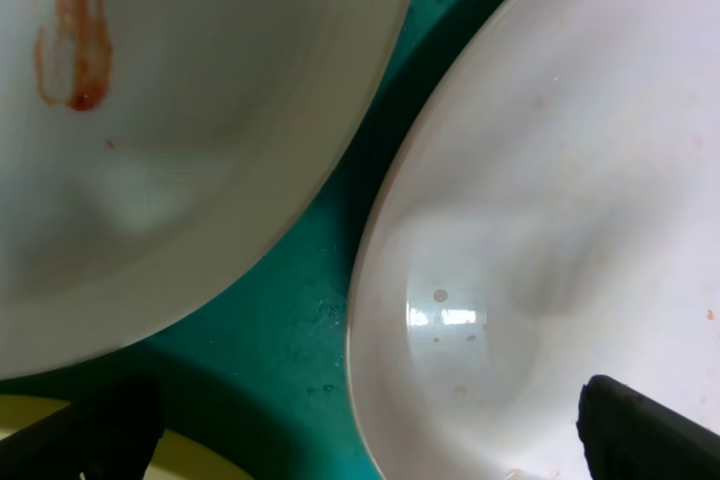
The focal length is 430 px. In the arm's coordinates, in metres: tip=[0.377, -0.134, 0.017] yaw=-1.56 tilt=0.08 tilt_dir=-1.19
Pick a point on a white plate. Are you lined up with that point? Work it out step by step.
White plate: at (578, 248)
Going straight down, the gripper lands at: (364, 358)
Offset right in the image ≈ 0.053 m
Offset up in the image ≈ 0.025 m
Image right, in the arm's axes = (cos(yaw), sin(yaw)) = (cos(-1.56), sin(-1.56)) = (0.011, -1.000)
Image up, in the arm's axes = (-sin(yaw), cos(yaw)) = (1.000, 0.011)
Move = offset right × image right + offset up × image up = 0.053 × (0.011, -1.000) + 0.025 × (1.000, 0.011) = (0.026, -0.053) m
New position = tip + move = (0.377, -0.134) + (0.026, -0.053) = (0.403, -0.187) m
Distance to move = √(0.026² + (-0.053)²) = 0.059 m
Lined up (within 0.02 m)? 0.059 ≥ 0.02, so no
